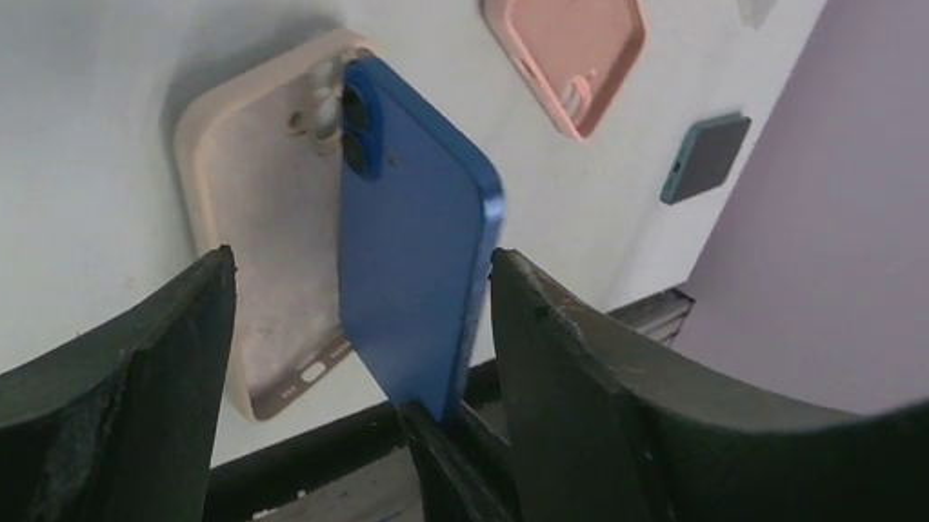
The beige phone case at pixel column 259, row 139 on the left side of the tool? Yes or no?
Yes

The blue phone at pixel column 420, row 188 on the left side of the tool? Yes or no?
No

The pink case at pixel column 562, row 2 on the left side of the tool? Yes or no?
No

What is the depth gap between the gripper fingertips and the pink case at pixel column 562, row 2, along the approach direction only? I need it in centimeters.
18.5 centimeters

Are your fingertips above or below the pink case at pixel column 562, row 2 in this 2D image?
Below

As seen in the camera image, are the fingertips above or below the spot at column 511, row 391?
Above

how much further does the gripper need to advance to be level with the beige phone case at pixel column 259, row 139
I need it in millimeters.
73 millimeters

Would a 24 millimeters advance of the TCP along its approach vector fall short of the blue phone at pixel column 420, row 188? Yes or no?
Yes

